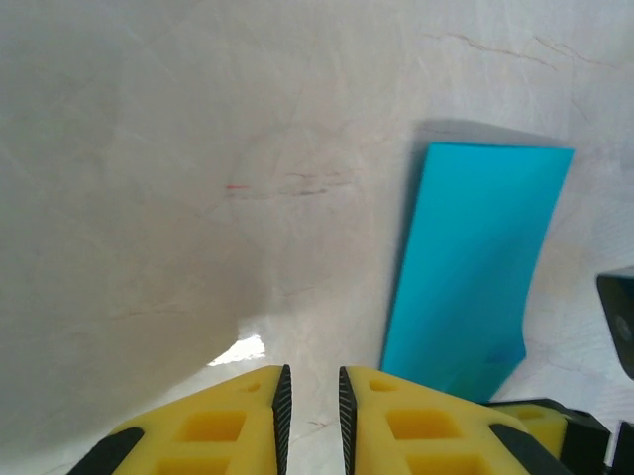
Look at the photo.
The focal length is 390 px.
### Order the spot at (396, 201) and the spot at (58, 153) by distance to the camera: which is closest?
The spot at (58, 153).

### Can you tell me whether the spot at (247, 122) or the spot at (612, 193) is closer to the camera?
The spot at (247, 122).

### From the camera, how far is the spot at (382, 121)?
105 mm.

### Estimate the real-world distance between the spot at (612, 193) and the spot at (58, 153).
252 mm.

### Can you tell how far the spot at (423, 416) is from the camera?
70 mm.

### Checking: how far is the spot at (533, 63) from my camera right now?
135 mm.

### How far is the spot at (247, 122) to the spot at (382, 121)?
40 mm.

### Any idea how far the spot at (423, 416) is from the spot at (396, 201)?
64 mm.

